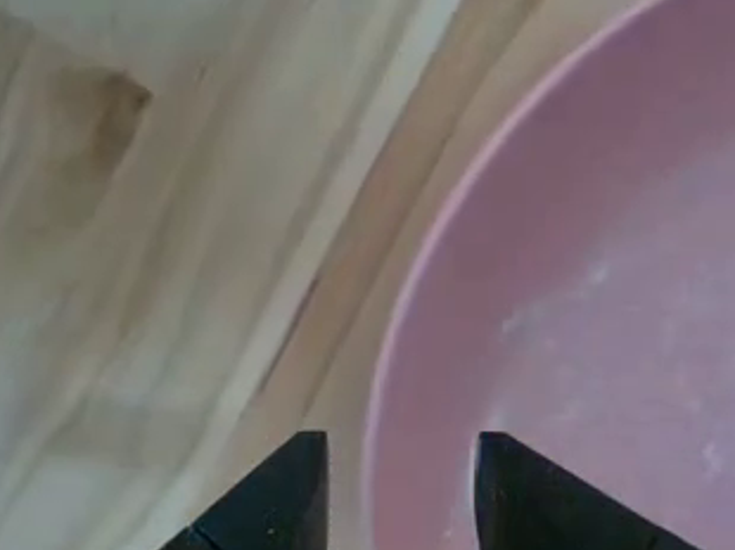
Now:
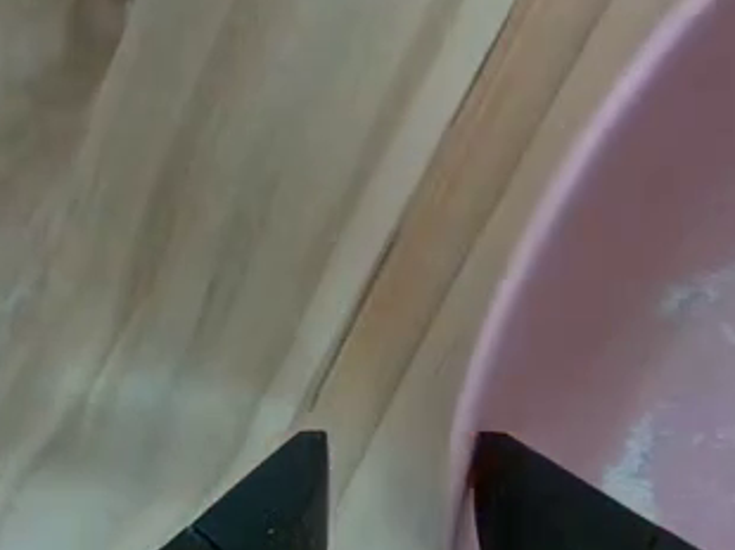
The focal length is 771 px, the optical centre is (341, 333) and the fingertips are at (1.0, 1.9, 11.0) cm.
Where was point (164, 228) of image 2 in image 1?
[156, 266]
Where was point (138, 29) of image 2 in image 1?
[147, 129]
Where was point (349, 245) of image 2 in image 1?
[287, 280]
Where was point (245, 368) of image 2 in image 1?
[209, 373]
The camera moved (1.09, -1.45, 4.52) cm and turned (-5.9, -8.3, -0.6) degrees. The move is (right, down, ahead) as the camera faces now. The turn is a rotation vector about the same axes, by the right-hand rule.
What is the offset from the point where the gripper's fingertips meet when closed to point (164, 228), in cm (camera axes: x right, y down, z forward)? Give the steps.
Same point in image 1: (156, 266)
Lens distortion: small
Corrected for the turn = (156, 266) rotated by (5.9, 8.3, 0.6) degrees = (270, 186)
Shift in x = 270 - 164 = 106 px
Pixels from centre = 270 - 341 = -71 px
Depth = (focal length · move right - pixels from centre · move ahead) / shift = (771 · 1.09 - (-71) · 4.52) / 106 = (840.39 - (-320.92)) / 106 = 1161.31 / 106 = 11.0 cm
Right of the camera = (x - centre x) · depth / focal length = (164 - 341) · 11.0 / 771 = -2.5 cm
Down from the camera = (y - centre y) · depth / focal length = (228 - 333) · 11.0 / 771 = -1.5 cm
From the fingertips = (right, down, depth) - fingertips = (-2.5, -1.5, 11.0) - (1.0, 1.9, 11.0) = (-3.5, -3.4, 0.0) cm
Is that point where the fingertips would close? no
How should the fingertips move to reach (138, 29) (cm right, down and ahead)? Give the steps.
Same point in image 1: (147, 129)
Lens distortion: small
Corrected for the turn = (147, 129) rotated by (5.9, 8.3, 0.6) degrees = (261, 46)
Shift in x = 261 - 138 = 123 px
Pixels from centre = 261 - 341 = -80 px
Depth = (focal length · move right - pixels from centre · move ahead) / shift = (771 · 1.09 - (-80) · 4.52) / 123 = (840.39 - (-361.6)) / 123 = 1201.99 / 123 = 9.8 cm
Right of the camera = (x - centre x) · depth / focal length = (138 - 341) · 9.8 / 771 = -2.6 cm
Down from the camera = (y - centre y) · depth / focal length = (29 - 333) · 9.8 / 771 = -3.9 cm
From the fingertips = (right, down, depth) - fingertips = (-2.6, -3.9, 9.8) - (1.0, 1.9, 11.0) = (-3.6, -5.8, -1.2) cm
Is that point where the fingertips would close? no
